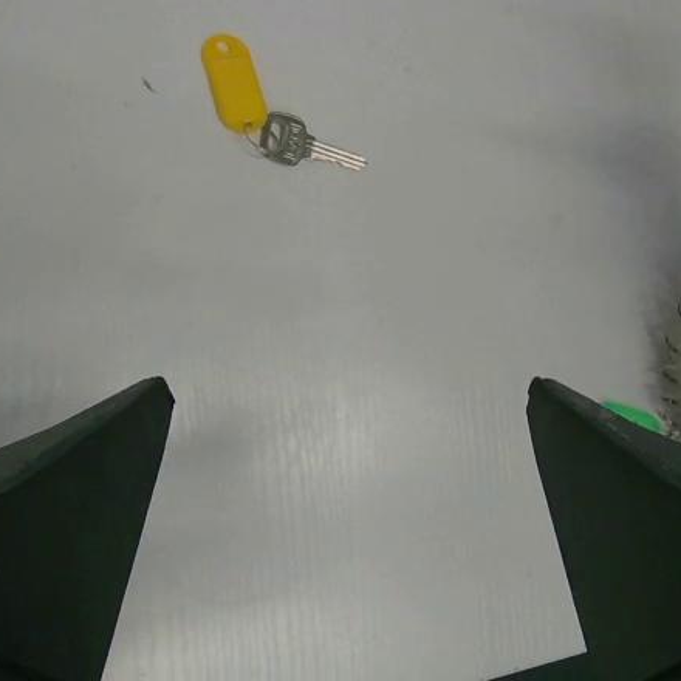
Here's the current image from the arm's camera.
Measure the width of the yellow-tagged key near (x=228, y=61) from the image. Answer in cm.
2.1 cm
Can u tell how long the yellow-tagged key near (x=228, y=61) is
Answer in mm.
47 mm
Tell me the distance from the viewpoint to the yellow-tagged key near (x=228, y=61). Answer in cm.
27.4 cm
